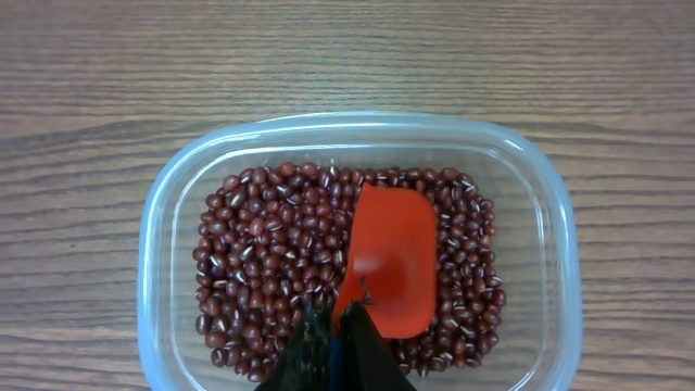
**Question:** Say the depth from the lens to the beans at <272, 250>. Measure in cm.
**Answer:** 14.7 cm.

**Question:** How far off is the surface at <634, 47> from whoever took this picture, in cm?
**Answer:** 20.6 cm.

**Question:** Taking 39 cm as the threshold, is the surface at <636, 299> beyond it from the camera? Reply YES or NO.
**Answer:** NO.

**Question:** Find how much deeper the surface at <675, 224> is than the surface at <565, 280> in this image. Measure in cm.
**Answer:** 7.4 cm.

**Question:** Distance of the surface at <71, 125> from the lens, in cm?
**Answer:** 20.6 cm.

